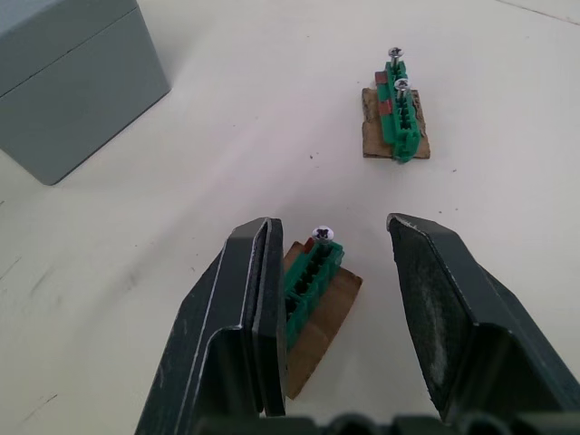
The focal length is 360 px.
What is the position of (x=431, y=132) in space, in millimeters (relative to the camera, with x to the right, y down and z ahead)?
(55, -33, 139)

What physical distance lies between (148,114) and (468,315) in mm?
142

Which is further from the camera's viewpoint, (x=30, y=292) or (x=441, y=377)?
(x=30, y=292)

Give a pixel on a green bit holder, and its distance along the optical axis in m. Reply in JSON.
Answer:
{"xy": [312, 276], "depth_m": 0.096}

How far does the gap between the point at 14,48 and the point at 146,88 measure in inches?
1.96

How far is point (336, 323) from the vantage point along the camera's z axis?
0.319 ft

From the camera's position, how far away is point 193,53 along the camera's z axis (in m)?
0.170

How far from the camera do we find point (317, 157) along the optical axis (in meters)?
0.136

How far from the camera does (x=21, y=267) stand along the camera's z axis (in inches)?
4.68

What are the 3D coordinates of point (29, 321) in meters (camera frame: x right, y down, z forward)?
(-0.082, 0.033, 0.109)

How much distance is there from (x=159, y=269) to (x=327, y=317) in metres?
0.057

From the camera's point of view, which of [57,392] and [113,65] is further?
[113,65]

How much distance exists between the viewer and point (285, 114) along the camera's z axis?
14.8 cm

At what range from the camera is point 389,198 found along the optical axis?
125 millimetres

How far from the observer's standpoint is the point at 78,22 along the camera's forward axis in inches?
4.72

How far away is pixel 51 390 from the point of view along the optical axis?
9.9cm

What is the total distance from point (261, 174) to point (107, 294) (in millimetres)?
66

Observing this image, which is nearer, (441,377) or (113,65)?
(441,377)
